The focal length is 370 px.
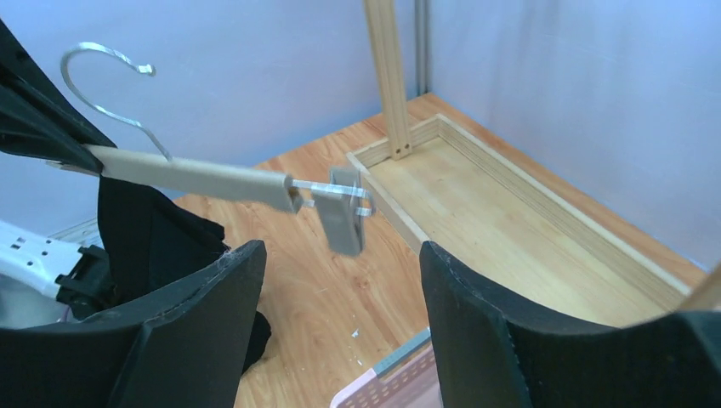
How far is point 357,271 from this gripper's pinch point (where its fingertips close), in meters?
0.465

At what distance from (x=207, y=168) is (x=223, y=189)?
16 mm

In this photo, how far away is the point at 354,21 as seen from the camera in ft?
2.588

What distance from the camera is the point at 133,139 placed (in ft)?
2.385

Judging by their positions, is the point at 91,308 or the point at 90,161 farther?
the point at 91,308

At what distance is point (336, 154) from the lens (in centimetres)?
83.3

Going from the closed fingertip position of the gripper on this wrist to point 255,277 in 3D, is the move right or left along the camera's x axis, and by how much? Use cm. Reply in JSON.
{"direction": "left", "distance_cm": 3.2}

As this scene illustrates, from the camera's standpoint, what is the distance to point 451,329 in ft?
0.336

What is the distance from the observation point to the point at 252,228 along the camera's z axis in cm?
70.6

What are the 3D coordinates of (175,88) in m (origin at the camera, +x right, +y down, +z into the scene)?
(-0.354, -0.220, 0.708)

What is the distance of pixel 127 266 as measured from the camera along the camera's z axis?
365 millimetres

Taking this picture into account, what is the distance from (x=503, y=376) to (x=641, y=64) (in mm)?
586

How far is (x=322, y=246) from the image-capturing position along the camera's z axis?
653 millimetres

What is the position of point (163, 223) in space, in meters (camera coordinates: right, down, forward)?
(-0.200, 0.023, 0.376)

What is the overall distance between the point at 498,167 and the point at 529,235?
14.3cm

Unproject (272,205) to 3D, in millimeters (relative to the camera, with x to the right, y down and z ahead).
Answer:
(-52, 2, 223)

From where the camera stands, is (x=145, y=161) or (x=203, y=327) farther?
(x=145, y=161)

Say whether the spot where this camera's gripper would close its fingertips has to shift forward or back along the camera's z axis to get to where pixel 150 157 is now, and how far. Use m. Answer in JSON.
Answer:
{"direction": "forward", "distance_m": 0.102}

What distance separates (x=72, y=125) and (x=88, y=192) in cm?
59.3

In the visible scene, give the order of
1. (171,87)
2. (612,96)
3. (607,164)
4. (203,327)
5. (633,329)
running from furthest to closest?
(171,87)
(607,164)
(612,96)
(203,327)
(633,329)

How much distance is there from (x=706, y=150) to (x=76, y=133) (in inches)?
26.70

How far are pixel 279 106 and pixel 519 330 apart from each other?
829 millimetres

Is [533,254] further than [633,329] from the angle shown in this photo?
Yes

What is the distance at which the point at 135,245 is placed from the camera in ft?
1.188

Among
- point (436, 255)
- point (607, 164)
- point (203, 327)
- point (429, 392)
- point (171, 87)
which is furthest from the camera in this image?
point (171, 87)

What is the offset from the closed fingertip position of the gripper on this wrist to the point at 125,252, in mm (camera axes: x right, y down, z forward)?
(-224, 30, 211)

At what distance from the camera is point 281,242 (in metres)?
0.670
